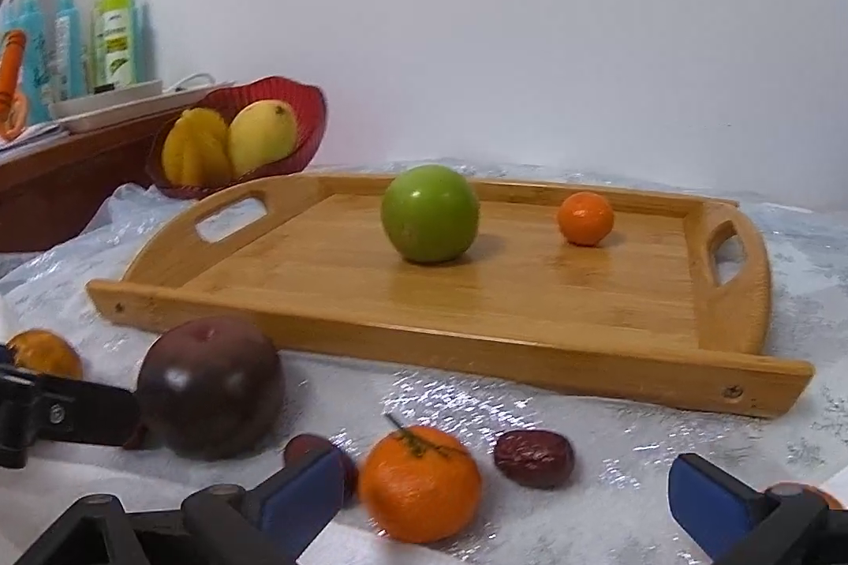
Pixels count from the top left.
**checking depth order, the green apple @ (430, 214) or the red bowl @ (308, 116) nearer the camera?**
green apple

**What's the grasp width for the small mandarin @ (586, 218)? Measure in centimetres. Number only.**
3.6

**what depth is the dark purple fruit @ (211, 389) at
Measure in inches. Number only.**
7.8

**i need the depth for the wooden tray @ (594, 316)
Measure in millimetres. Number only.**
289

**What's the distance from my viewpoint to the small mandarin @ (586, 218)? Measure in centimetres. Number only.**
36.3

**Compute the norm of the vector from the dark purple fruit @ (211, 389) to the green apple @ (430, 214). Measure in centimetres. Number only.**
16.8

